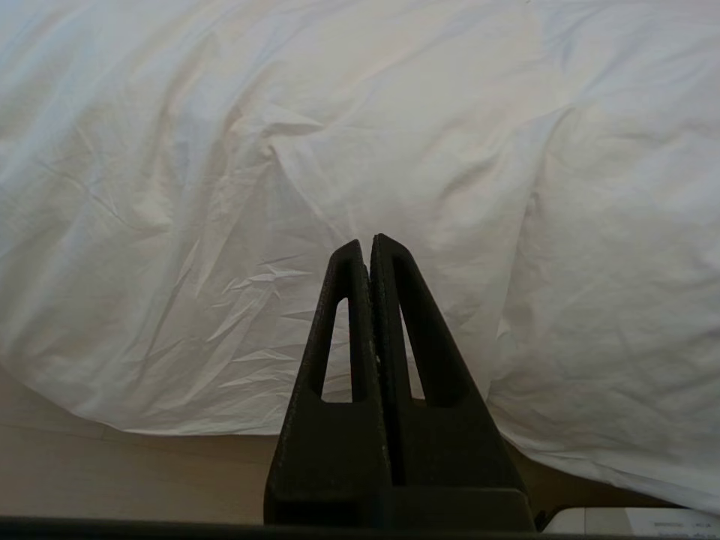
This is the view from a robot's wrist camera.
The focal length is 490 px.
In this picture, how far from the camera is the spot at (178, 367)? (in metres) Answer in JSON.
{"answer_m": 0.489}
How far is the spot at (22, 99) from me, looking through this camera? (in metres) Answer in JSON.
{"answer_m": 0.445}
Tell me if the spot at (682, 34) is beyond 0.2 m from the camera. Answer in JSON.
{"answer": true}
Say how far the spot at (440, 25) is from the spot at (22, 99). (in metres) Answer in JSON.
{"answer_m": 0.405}
